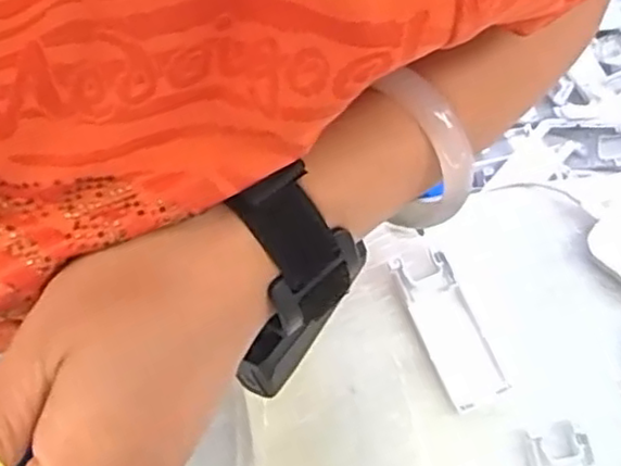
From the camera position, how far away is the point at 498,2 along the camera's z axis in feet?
0.53

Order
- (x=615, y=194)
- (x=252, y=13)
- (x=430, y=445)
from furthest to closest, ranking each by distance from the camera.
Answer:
1. (x=615, y=194)
2. (x=430, y=445)
3. (x=252, y=13)

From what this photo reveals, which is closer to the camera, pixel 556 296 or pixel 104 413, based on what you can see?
pixel 104 413

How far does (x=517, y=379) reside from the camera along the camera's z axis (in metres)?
0.46

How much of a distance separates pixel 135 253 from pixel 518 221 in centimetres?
34.7

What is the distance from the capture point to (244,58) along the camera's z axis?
186 millimetres

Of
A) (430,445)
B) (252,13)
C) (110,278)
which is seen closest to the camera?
(252,13)

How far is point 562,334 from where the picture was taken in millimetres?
470

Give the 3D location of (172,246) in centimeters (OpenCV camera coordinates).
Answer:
(-4.0, 0.4, 20.9)

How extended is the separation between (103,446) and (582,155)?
608mm

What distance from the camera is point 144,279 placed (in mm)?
201

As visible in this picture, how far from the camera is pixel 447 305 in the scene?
1.529ft

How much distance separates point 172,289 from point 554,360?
334 millimetres

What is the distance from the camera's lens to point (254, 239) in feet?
0.72

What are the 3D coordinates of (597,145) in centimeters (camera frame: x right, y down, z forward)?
(27.9, -8.6, 67.8)

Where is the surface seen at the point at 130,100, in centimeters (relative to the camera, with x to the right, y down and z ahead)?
(-4.8, -3.5, 18.8)

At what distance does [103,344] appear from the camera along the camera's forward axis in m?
0.19

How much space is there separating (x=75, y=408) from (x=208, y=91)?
0.09 m

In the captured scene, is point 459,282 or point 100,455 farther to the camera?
point 459,282

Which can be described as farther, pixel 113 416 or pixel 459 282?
pixel 459 282

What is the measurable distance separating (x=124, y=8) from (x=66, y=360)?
0.09 metres

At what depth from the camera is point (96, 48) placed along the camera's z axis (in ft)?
0.57

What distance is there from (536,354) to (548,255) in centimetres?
7.0
